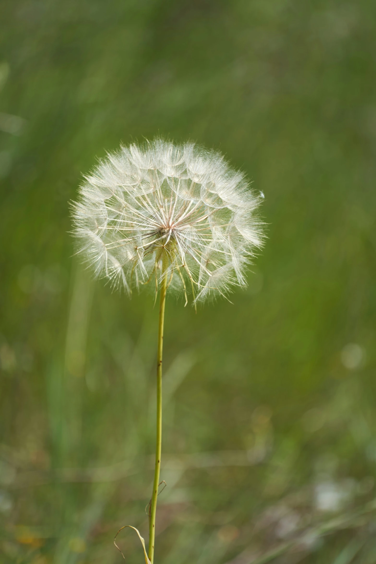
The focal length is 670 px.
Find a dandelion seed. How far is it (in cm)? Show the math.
Pixel: (167, 220)
Opposite edges: (74, 203), (262, 237)
Size in the image = √((262 − 74)² + (237 − 203)²) = 191 px
Real size ≈ 7.8 cm
Depth = focal length × real size / size in the image = 670 × 7.8 / 191 = 27.4 cm
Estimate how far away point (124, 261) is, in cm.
26.7
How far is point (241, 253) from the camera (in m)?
0.280
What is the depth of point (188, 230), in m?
0.266
